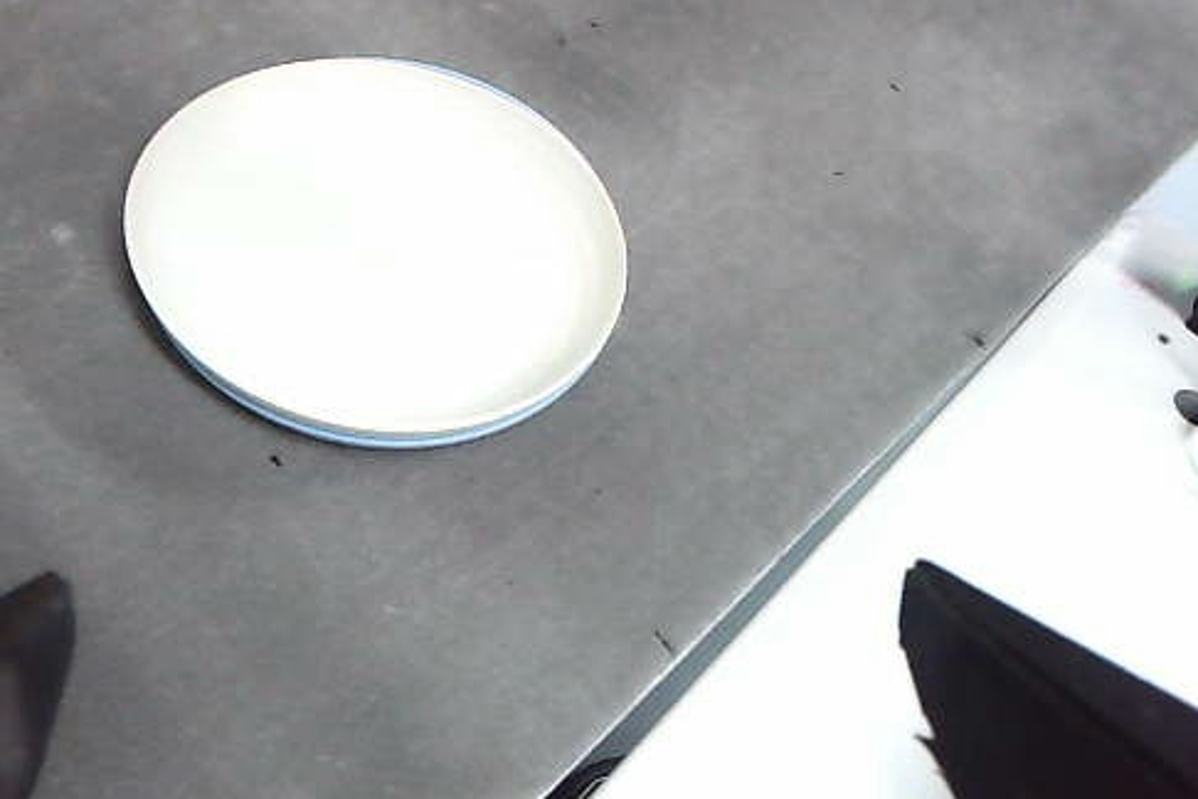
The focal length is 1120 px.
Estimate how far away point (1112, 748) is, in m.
0.085
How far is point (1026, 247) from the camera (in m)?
0.553
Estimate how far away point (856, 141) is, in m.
0.574
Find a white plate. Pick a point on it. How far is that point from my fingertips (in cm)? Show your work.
Where the fingertips would meet: at (500, 597), depth ~ 12.3 cm
White plate: at (370, 242), depth ~ 48.0 cm
Ahead = object depth - fingertip depth = 48.0 - 12.3 = 35.7 cm
Right of the fingertips ~ -5.3 cm
Down from the fingertips ~ -6.7 cm
Total distance = sqrt(ahead**2 + right**2 + down**2) = sqrt(35.7**2 + (-5.3)**2 + (-6.7)**2) = 36.7 cm
